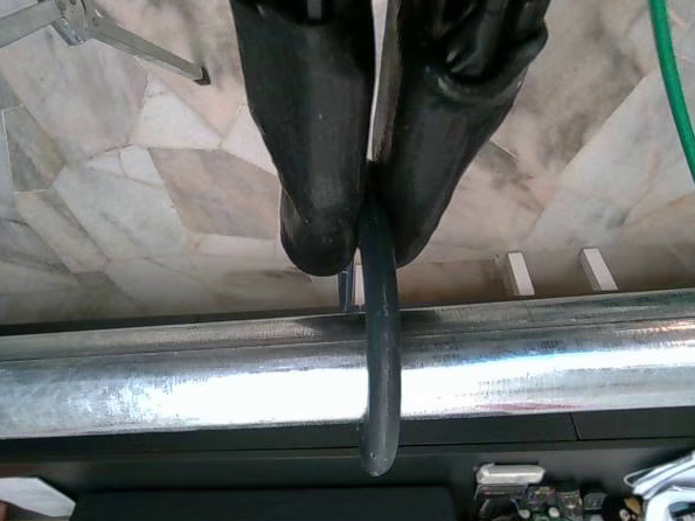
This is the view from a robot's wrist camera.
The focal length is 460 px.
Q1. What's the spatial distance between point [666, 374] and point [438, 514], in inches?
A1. Roughly 33 inches.

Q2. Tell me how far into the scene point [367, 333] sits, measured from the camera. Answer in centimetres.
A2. Its depth is about 8 centimetres.

